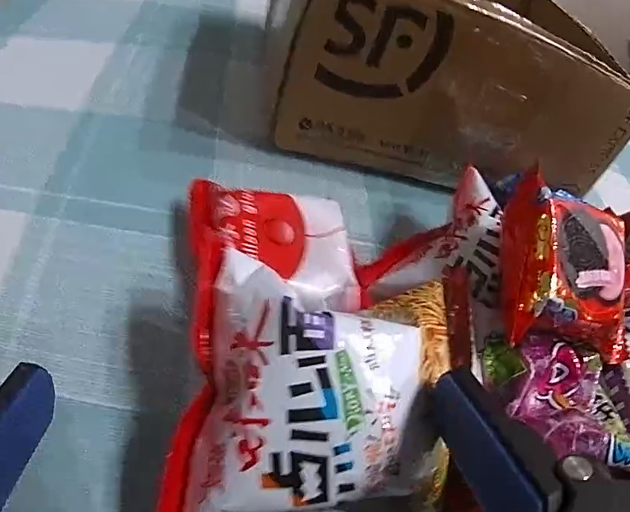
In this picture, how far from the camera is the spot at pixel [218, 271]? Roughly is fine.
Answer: approximately 17 cm
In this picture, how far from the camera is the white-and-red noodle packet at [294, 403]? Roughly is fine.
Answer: approximately 13 cm
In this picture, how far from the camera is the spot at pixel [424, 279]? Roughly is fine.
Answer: approximately 20 cm
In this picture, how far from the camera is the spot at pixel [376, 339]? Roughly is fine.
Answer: approximately 14 cm
